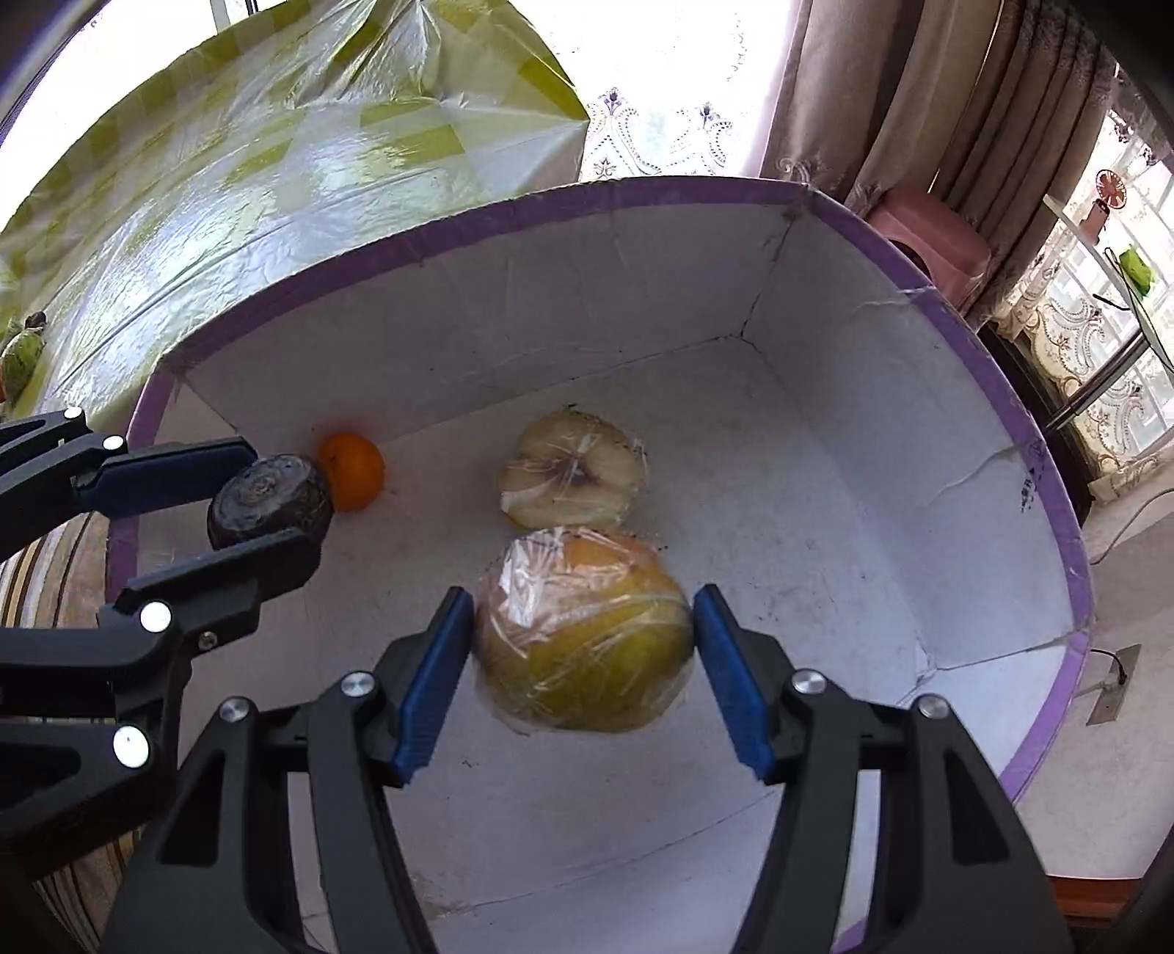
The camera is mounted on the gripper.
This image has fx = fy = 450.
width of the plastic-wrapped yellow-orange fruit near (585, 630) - 5.2 cm
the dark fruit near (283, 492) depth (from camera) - 9.7 cm
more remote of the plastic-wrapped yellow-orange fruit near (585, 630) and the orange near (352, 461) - The orange
